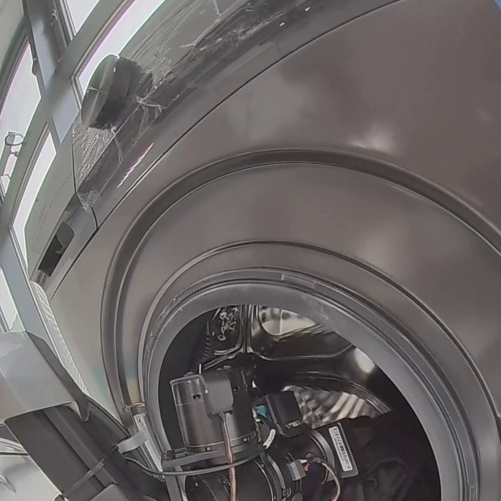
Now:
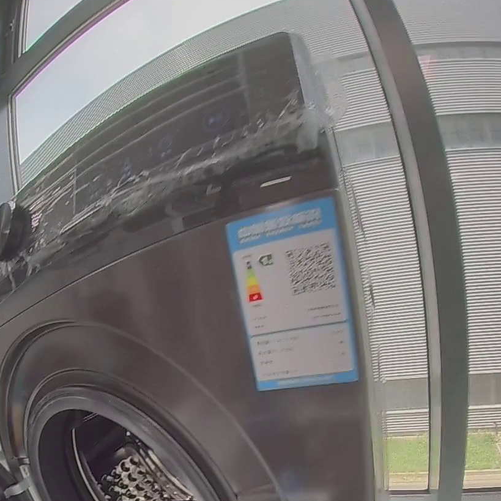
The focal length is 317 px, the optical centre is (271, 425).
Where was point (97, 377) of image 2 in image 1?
[258, 245]
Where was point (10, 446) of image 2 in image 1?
[121, 391]
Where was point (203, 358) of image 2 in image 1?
[477, 162]
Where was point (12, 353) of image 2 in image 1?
[121, 255]
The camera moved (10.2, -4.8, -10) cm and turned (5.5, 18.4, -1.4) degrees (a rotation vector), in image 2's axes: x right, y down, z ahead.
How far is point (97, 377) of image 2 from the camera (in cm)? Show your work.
Same point in image 1: (258, 245)
Lens distortion: too large to triangulate
Estimated depth ≈ 27.7 cm
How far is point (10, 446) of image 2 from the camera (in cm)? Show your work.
Same point in image 1: (121, 391)
Lens distortion: too large to triangulate
Estimated depth ≈ 39.5 cm
